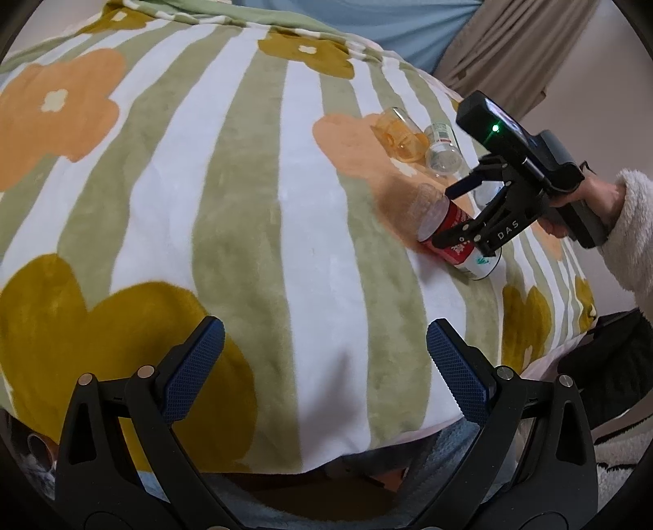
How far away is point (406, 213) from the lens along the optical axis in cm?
32.1

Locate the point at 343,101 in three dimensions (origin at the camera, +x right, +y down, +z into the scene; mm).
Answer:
(31, -297, 425)

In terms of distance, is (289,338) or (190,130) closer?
(289,338)

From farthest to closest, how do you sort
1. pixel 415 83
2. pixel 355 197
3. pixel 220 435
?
pixel 415 83
pixel 355 197
pixel 220 435

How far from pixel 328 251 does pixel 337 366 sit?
0.351 feet

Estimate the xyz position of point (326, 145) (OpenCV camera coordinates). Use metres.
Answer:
(-0.001, -0.154, 0.330)

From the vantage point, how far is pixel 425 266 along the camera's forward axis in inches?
11.24

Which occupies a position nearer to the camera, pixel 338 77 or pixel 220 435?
pixel 220 435

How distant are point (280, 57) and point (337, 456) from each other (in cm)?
69.2

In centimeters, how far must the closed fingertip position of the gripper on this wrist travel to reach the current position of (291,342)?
7.5

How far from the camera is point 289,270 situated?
21.6 cm

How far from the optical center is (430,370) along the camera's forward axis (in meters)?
0.233

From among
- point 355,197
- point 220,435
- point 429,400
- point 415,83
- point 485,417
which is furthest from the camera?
point 415,83

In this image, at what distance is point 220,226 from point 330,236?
107mm

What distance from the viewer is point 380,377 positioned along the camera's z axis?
210 millimetres

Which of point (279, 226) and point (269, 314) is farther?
point (279, 226)

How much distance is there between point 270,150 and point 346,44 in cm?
61.7

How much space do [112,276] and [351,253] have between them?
0.222 meters

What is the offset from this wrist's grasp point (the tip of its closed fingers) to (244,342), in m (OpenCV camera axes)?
(-0.063, 0.033, 0.048)

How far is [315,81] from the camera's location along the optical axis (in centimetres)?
43.1

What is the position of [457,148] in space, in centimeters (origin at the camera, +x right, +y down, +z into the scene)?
(22.7, -18.6, 36.8)

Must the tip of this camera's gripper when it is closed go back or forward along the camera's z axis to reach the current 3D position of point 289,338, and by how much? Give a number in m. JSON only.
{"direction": "forward", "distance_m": 0.061}

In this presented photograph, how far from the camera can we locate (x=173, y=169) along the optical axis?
0.717 feet

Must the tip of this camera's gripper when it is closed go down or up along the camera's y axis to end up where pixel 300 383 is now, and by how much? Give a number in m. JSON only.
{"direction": "down", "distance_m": 0.067}

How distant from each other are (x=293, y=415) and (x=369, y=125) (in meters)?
0.446

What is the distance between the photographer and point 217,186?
0.229 meters

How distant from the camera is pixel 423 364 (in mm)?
231
